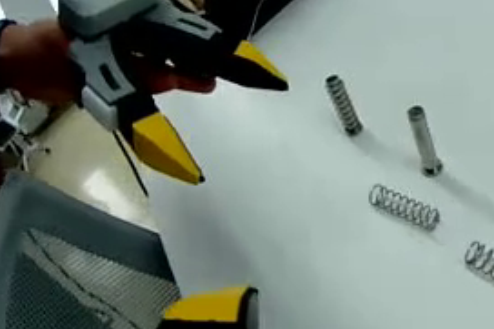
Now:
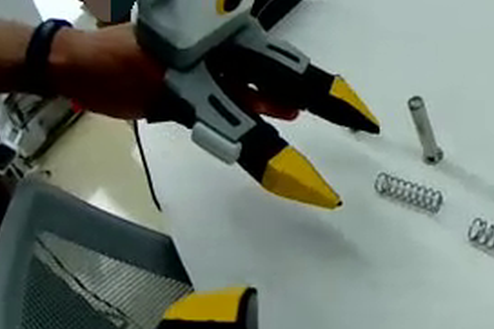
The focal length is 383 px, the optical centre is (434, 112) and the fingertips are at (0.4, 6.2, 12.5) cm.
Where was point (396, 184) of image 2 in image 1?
[392, 197]
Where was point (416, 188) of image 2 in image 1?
[413, 203]
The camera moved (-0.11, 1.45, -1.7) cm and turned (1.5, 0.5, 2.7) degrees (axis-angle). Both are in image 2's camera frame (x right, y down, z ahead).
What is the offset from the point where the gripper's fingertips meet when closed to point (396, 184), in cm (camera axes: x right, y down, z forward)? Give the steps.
In image 1: (392, 197)
Lens distortion: small
With the camera's turn undone = (392, 197) rotated by (-1.5, -0.5, -2.7) degrees = (393, 210)
Parallax in y = 210 - 184 = 26 px
Pixels from centre = 210 - 112 = 98 px
Depth = (focal length · move down - pixels from centre · move ahead) / parallax = (383 · 1.45 - 98 · (-1.7)) / 26 = (555.35 - (-166.6)) / 26 = 721.95 / 26 = 27.8 cm
Right of the camera = (x - centre x) · depth / focal length = (396 - 434) · 27.8 / 383 = -2.8 cm
Down from the camera = (y - centre y) · depth / focal length = (184 - 112) · 27.8 / 383 = 5.2 cm
From the fingertips = (right, down, depth) - fingertips = (-2.8, 5.2, 27.8) - (0.4, 6.2, 12.5) = (-3.2, -1.0, 15.3) cm
Would the fingertips close on that exact spot? no
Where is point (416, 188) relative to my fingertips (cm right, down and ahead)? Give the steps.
In image 1: (413, 203)
Lens distortion: small
With the camera's turn undone = (413, 203) rotated by (-1.5, -0.5, -2.7) degrees = (414, 215)
Parallax in y = 215 - 188 = 27 px
Pixels from centre = 215 - 112 = 103 px
Depth = (focal length · move down - pixels from centre · move ahead) / parallax = (383 · 1.45 - 103 · (-1.7)) / 27 = (555.35 - (-175.1)) / 27 = 730.45 / 27 = 27.1 cm
Right of the camera = (x - centre x) · depth / focal length = (416 - 434) · 27.1 / 383 = -1.3 cm
Down from the camera = (y - centre y) · depth / focal length = (188 - 112) · 27.1 / 383 = 5.4 cm
From the fingertips = (right, down, depth) - fingertips = (-1.3, 5.4, 27.1) - (0.4, 6.2, 12.5) = (-1.7, -0.8, 14.6) cm
Would the fingertips close on that exact spot? no
